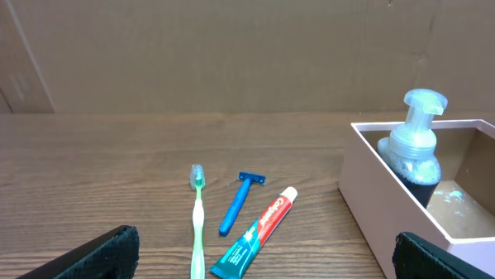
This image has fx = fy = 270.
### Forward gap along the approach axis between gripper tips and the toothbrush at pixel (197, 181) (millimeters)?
Roughly 242 millimeters.

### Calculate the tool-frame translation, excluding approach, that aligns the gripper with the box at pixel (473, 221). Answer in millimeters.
261 millimeters to the right, then 158 millimeters down.

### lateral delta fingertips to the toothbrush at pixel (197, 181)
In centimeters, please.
9.4 centimeters to the left.

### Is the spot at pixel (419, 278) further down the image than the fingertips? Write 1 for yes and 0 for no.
1.

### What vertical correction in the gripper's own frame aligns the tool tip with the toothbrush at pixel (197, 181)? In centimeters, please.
13.4 centimeters down.

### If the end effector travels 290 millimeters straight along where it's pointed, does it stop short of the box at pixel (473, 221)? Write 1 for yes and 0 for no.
0

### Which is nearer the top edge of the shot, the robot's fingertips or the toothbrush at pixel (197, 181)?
The toothbrush at pixel (197, 181).

